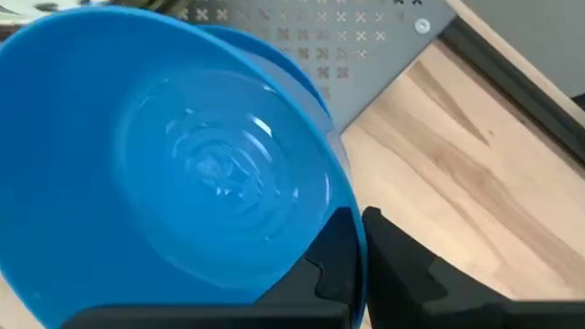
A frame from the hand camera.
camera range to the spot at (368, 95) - 22 centimeters
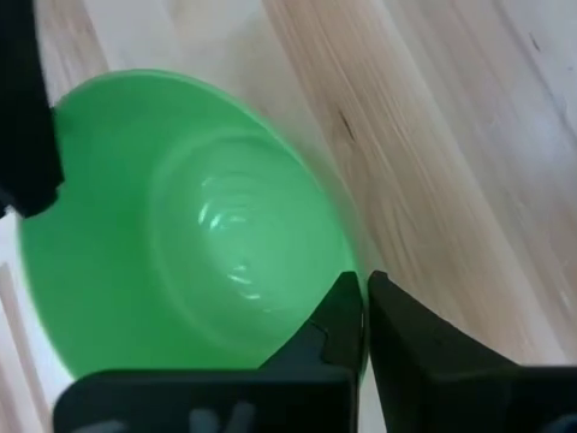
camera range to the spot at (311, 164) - 16 centimeters
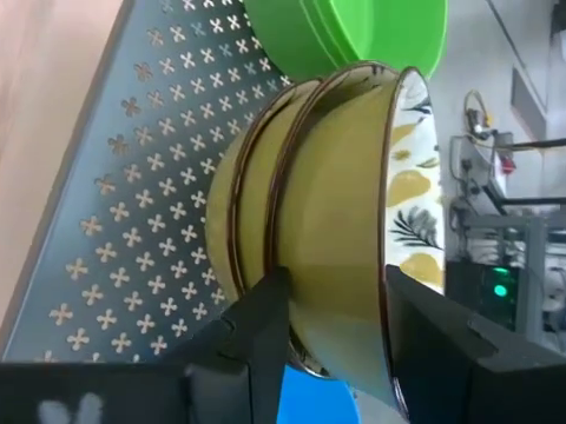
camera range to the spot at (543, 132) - 406 centimeters
